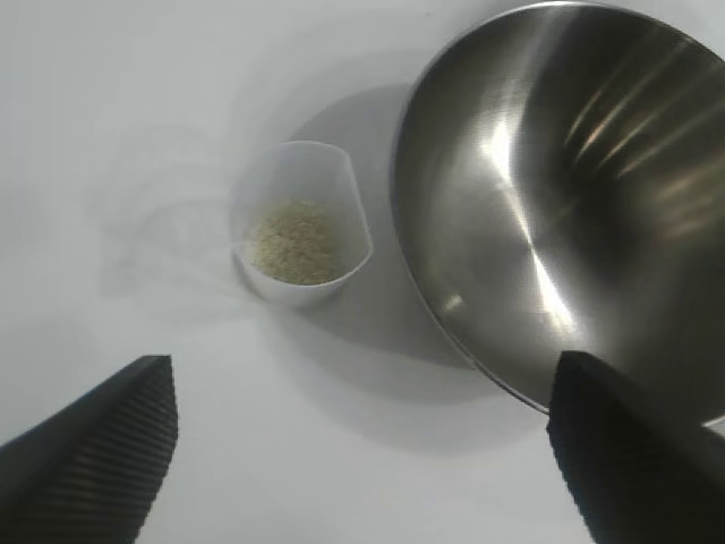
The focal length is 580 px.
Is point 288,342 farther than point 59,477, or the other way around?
point 288,342

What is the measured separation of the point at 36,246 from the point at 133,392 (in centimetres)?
24.7

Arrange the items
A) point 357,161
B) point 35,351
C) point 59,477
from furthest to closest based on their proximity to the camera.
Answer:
point 357,161 → point 35,351 → point 59,477

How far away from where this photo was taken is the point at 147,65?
35.2 cm

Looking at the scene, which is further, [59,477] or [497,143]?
[497,143]

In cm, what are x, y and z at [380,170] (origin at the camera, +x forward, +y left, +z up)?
(35.5, -0.6, 5.2)

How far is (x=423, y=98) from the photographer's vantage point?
283 millimetres

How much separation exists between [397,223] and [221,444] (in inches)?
5.64

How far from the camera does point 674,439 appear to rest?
0.280 feet

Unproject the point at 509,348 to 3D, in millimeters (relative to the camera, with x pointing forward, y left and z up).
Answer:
(326, -77, -51)

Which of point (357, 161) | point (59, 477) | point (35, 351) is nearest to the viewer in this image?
point (59, 477)

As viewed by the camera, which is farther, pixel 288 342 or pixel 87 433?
pixel 288 342

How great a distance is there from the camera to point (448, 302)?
32.8cm

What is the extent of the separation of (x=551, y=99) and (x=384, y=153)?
0.10 meters

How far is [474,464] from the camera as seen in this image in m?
0.31

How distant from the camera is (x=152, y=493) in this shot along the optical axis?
11.2 cm

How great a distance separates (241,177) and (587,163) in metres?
0.21

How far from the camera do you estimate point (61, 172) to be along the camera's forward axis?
32.3 centimetres

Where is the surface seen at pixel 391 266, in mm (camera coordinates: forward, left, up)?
(337, -12, -6)

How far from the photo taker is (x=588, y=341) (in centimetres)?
34.1

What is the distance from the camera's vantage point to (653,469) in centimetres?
8.6

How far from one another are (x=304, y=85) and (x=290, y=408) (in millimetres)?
195

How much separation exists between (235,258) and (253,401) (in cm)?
7.8
